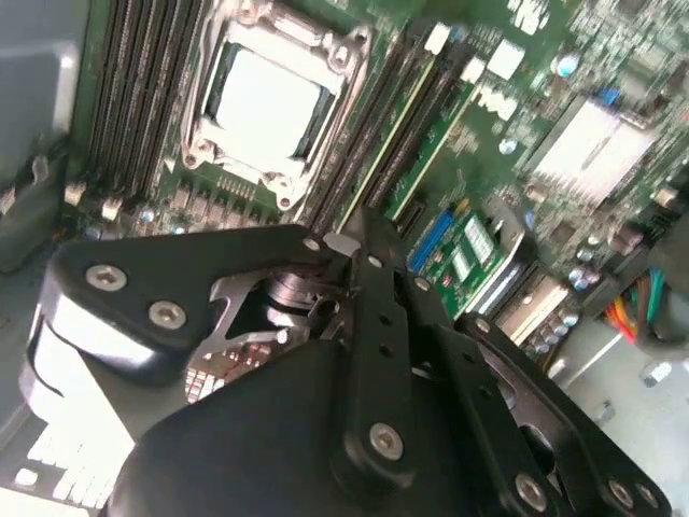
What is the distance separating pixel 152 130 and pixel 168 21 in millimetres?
55

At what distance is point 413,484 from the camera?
0.067 metres

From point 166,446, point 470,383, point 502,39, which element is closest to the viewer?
point 166,446

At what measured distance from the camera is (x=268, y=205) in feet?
0.809

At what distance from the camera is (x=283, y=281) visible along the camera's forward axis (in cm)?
11.3

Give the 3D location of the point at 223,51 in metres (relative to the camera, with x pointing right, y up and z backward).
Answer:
(-0.057, 0.097, -0.201)

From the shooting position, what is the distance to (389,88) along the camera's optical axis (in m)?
0.210

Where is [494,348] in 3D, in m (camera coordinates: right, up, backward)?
(0.041, -0.025, -0.115)

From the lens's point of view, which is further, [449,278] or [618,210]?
[618,210]

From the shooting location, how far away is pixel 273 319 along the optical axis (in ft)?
0.366

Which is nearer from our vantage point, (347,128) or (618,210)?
(347,128)

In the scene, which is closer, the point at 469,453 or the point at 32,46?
the point at 469,453

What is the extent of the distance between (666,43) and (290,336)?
0.728 ft

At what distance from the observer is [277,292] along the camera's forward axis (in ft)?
0.372

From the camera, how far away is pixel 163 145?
23.0 cm

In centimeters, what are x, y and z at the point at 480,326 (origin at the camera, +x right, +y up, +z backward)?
(4.0, -2.1, -12.4)

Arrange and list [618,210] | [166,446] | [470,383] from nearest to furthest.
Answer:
[166,446] < [470,383] < [618,210]

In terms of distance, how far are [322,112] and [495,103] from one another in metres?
0.088

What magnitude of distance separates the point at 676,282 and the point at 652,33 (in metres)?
0.118

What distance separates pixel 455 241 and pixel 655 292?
4.52 inches

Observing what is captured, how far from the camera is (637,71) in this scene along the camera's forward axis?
0.671ft

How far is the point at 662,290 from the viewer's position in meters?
0.230

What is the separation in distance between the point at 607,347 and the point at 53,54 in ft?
1.101
